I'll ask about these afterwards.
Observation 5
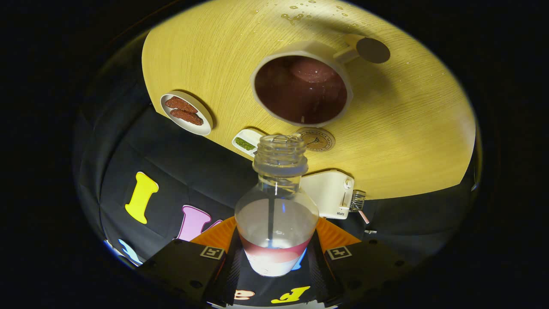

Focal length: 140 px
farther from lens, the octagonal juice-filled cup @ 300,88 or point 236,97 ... point 236,97
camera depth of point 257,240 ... 78 mm
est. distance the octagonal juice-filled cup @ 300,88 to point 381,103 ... 134 mm
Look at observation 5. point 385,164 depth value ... 310 mm
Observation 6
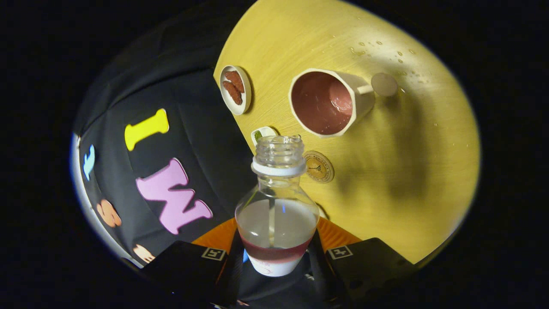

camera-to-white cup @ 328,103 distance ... 197 mm
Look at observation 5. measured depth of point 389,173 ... 341 mm
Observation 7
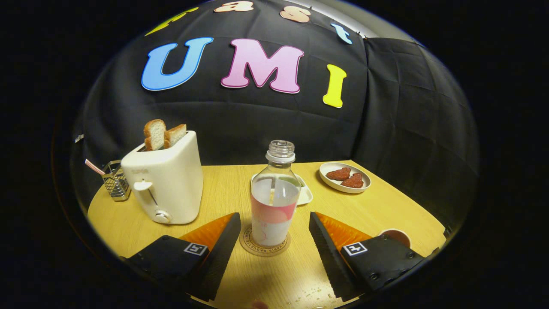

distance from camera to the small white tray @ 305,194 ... 351 mm
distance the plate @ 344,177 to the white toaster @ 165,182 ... 497 mm
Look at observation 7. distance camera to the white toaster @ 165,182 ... 151 mm
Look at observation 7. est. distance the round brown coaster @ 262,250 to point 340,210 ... 222 mm
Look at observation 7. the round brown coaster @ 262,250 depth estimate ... 187 mm
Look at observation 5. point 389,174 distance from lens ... 343 mm
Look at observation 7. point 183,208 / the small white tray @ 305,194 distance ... 286 mm
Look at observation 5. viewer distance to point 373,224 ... 778 mm
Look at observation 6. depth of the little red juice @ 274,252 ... 77 mm
